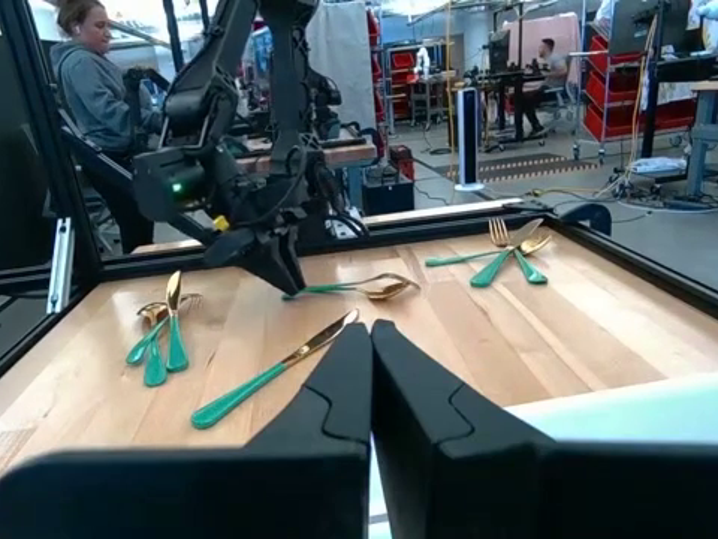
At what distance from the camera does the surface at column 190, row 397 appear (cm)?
41.7
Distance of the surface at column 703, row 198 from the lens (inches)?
132.4
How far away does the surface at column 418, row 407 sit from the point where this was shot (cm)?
7.0
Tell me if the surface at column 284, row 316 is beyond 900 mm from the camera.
No
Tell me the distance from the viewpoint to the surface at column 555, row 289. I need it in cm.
55.8
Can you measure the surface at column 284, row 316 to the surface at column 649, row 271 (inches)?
16.1
